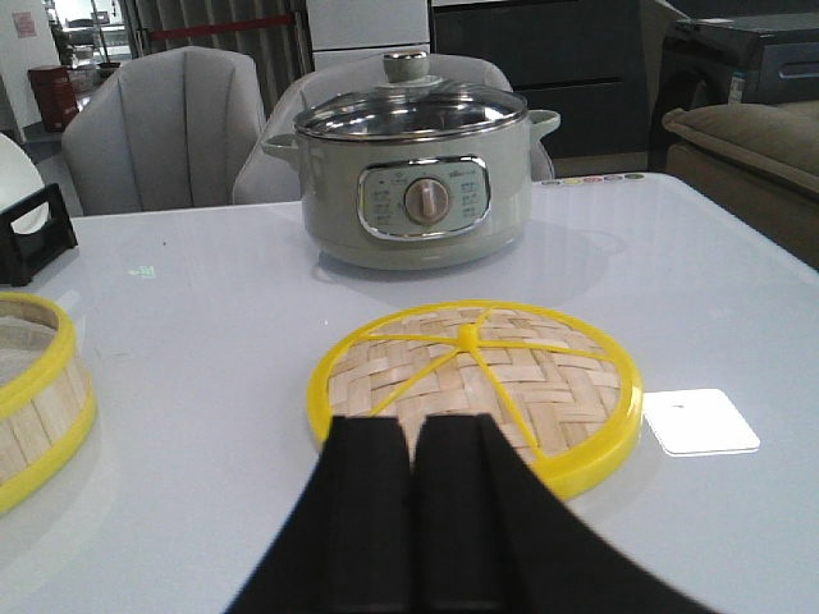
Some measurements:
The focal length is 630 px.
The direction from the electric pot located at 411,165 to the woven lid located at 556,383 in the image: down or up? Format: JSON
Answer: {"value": "down"}
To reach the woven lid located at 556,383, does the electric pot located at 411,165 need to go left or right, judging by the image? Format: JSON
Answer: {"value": "right"}
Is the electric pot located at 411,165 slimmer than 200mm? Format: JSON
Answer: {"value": false}
